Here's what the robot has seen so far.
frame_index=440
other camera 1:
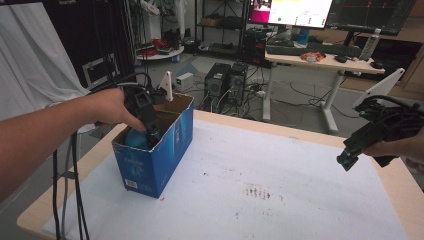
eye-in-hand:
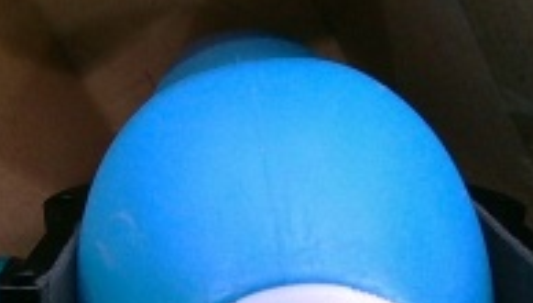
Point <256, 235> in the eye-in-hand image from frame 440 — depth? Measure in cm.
Approximately 7.4 cm.
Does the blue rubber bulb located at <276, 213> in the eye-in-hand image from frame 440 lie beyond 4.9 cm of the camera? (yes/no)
Yes.
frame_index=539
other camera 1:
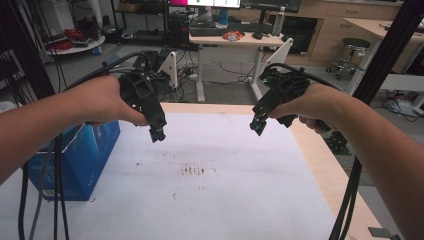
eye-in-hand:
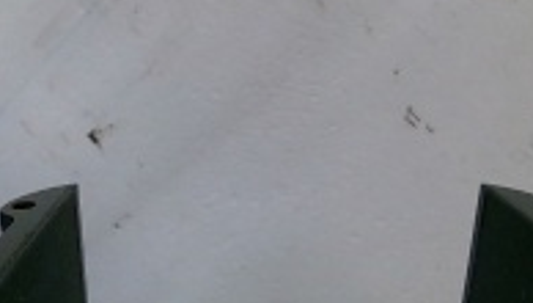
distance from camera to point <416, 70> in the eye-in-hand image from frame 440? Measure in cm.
Approximately 14.4 cm.
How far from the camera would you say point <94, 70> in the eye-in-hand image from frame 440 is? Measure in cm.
Approximately 22.7 cm.
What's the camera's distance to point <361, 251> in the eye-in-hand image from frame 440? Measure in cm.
Approximately 7.5 cm.
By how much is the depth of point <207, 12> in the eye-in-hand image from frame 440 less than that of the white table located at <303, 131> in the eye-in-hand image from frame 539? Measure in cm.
5.2 cm.
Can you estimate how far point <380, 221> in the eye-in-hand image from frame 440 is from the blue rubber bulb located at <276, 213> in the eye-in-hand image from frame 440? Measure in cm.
Approximately 1.4 cm.
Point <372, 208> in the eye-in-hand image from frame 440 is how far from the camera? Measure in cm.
Approximately 7.9 cm.
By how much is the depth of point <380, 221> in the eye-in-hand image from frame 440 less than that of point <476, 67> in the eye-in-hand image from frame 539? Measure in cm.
19.6 cm.
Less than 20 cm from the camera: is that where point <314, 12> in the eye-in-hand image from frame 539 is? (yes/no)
No.
